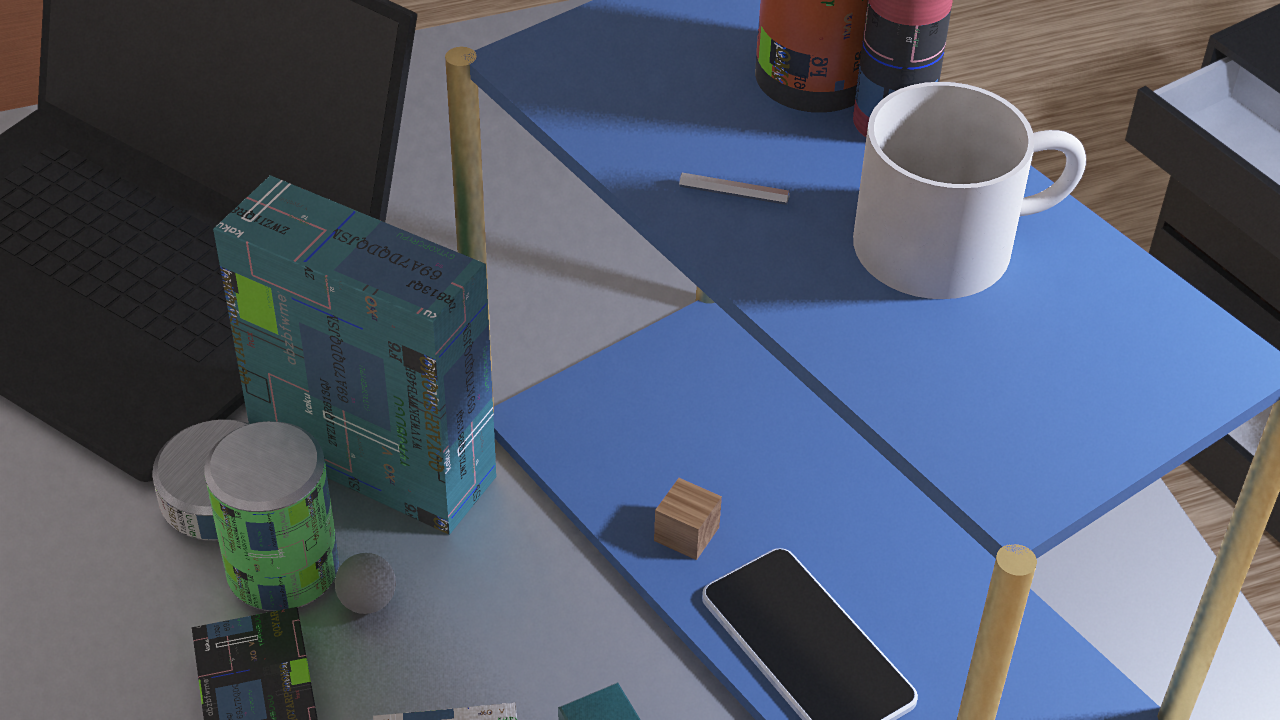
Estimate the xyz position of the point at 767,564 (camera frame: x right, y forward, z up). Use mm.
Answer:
(84, 1292, -134)

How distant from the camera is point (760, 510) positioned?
1.334 m

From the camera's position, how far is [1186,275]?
2463 mm

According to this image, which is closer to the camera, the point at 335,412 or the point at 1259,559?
the point at 335,412

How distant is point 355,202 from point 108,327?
202 millimetres

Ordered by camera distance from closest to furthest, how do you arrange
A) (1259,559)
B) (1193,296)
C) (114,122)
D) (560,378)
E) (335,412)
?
(1193,296) < (335,412) < (560,378) < (114,122) < (1259,559)

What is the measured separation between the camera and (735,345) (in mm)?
1442

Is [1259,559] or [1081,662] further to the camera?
[1259,559]

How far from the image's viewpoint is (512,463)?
4.505ft

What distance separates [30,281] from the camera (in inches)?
57.94

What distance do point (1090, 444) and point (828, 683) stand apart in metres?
0.328

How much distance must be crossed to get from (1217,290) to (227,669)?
1572 millimetres

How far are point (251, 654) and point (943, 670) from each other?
435 millimetres

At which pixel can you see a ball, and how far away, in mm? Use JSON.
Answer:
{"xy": [365, 583], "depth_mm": 1254}

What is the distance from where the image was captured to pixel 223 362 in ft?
4.652

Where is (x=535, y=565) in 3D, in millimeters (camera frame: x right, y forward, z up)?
(-70, 1311, -137)

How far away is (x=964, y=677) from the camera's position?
4.077 feet

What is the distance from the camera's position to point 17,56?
8.001ft
